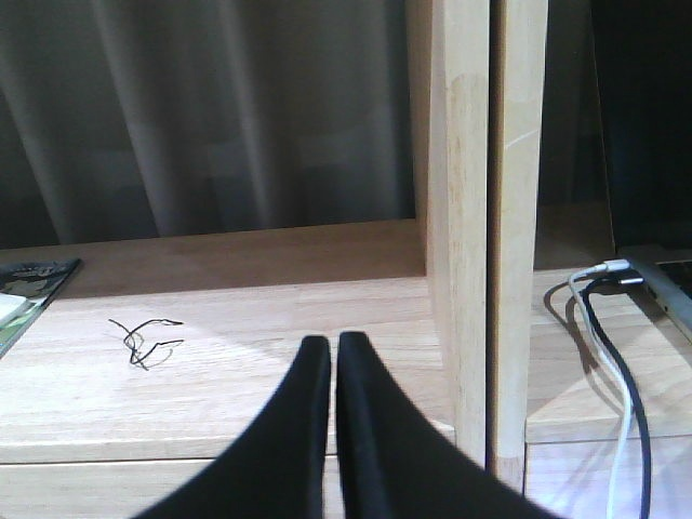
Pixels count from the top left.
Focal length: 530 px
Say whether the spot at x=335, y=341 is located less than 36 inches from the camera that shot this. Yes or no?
Yes.
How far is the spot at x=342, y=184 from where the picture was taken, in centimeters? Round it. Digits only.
66
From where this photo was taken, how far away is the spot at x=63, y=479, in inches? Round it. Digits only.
14
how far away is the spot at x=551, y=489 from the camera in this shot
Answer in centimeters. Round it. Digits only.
34
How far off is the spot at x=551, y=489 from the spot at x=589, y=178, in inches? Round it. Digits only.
15
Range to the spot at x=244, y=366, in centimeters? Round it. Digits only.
39
